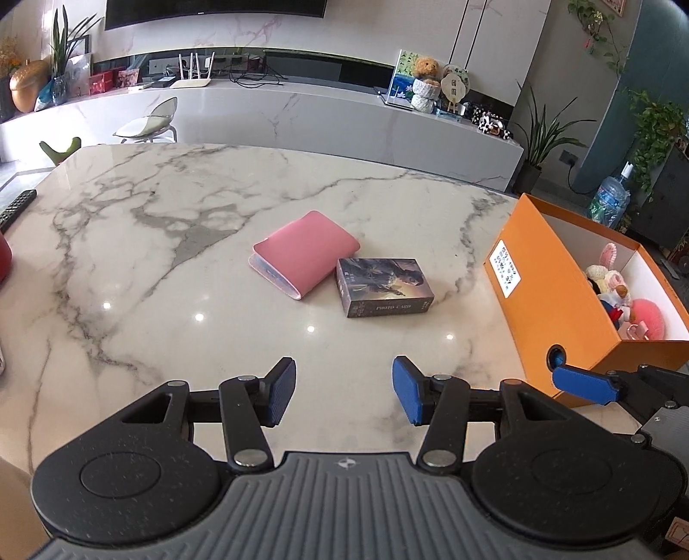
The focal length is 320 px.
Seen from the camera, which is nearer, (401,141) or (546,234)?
(546,234)

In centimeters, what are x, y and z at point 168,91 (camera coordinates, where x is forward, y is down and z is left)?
(116.6, -94.8, 86.1)

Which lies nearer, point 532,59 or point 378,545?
point 378,545

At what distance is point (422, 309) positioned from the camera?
1.038ft

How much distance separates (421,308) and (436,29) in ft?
5.551

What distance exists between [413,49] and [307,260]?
1632 mm

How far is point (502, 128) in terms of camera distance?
1.469 meters

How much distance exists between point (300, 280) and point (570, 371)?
0.784ft

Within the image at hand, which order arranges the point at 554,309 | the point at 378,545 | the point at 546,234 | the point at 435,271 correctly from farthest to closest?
1. the point at 435,271
2. the point at 546,234
3. the point at 554,309
4. the point at 378,545

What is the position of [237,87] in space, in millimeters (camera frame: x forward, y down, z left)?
(1247, -951, 512)

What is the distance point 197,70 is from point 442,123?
129.7 cm

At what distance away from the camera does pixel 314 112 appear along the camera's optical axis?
135.2cm

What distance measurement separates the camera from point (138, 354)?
0.226 m

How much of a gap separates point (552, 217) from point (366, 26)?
1.527 metres

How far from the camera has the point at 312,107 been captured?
1.331 meters

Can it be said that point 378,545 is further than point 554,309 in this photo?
No

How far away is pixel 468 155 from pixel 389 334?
157.6cm

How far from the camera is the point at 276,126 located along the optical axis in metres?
1.382

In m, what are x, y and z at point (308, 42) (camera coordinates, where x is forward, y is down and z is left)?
(1.285, -1.252, 0.191)

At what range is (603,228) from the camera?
0.348 m

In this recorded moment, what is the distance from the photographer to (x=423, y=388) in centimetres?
10.6

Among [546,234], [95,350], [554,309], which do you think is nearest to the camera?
[95,350]

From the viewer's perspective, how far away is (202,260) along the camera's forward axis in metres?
0.315
